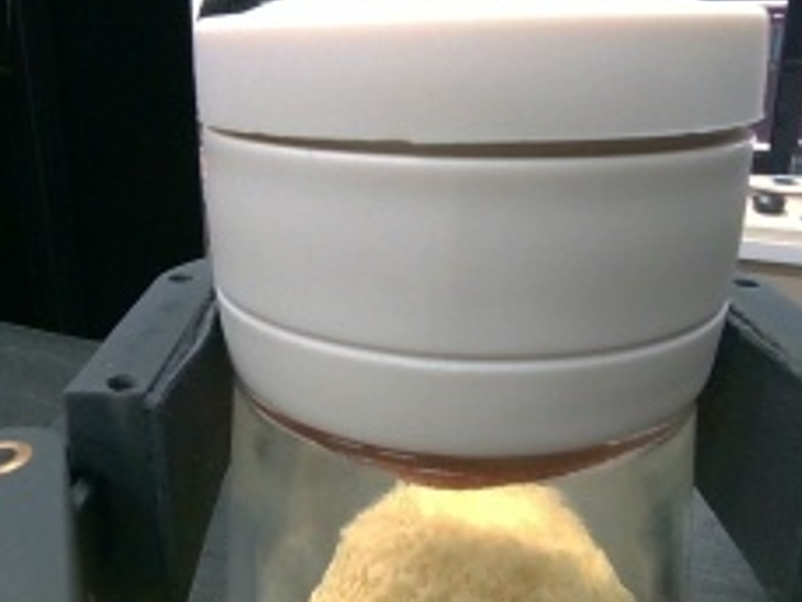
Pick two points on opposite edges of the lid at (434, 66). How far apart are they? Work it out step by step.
Physical span: about 4.9 cm
Endpoints: (197, 66), (761, 66)
Apparent span = 761 - 197 = 564 px
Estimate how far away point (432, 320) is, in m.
0.064
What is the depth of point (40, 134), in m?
1.285
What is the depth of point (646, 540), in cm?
7.7
